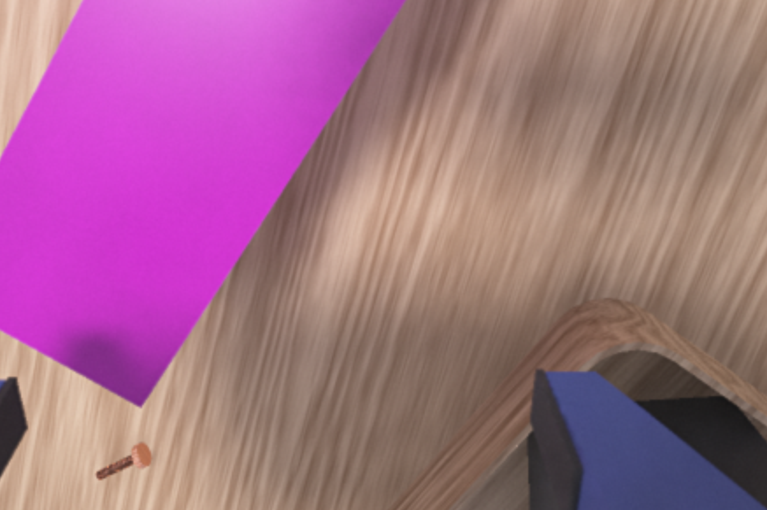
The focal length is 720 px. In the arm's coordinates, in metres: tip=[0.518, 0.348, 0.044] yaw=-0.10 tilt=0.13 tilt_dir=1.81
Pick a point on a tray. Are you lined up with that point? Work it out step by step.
Tray: pixel (504, 423)
Where the gripper would land: (321, 197)
Error right in the image ≈ 0.049 m
Error up in the image ≈ -0.059 m
Image right, in the arm's axes = (cos(yaw), sin(yaw)) = (cos(-0.10), sin(-0.10)) = (0.995, -0.100)
Image up, in the arm's axes = (-sin(yaw), cos(yaw)) = (0.100, 0.995)
Move = error right × image right + error up × image up = 0.049 × (0.995, -0.100) + (-0.059) × (0.100, 0.995) = (0.043, -0.064) m
New position = tip + move = (0.518, 0.348) + (0.043, -0.064) = (0.561, 0.284) m
Length of the move = √(0.043² + (-0.064)²) = 0.077 m
Lined up (within 0.02 m)? 0.077 ≥ 0.02, so no
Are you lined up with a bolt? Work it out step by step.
Bolt: pixel (136, 458)
Where the gripper would land: (321, 197)
Error right in the image ≈ -0.055 m
Error up in the image ≈ -0.079 m
Image right, in the arm's axes = (cos(yaw), sin(yaw)) = (cos(-0.10), sin(-0.10)) = (0.995, -0.100)
Image up, in the arm's axes = (-sin(yaw), cos(yaw)) = (0.100, 0.995)
Move = error right × image right + error up × image up = -0.055 × (0.995, -0.100) + (-0.079) × (0.100, 0.995) = (-0.063, -0.073) m
New position = tip + move = (0.518, 0.348) + (-0.063, -0.073) = (0.455, 0.275) m
Length of the move = √((-0.063)² + (-0.073)²) = 0.096 m
Lined up (within 0.02 m)? 0.096 ≥ 0.02, so no
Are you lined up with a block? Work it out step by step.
Block: pixel (223, 35)
Where the gripper would land: (321, 197)
Error right in the image ≈ -0.010 m
Error up in the image ≈ 0.050 m
Image right, in the arm's axes = (cos(yaw), sin(yaw)) = (cos(-0.10), sin(-0.10)) = (0.995, -0.100)
Image up, in the arm's axes = (-sin(yaw), cos(yaw)) = (0.100, 0.995)
Move = error right × image right + error up × image up = -0.010 × (0.995, -0.100) + 0.050 × (0.100, 0.995) = (-0.005, 0.051) m
New position = tip + move = (0.518, 0.348) + (-0.005, 0.051) = (0.513, 0.399) m
Length of the move = √((-0.005)² + 0.051²) = 0.051 m
Lined up (within 0.02 m)? 0.051 ≥ 0.02, so no
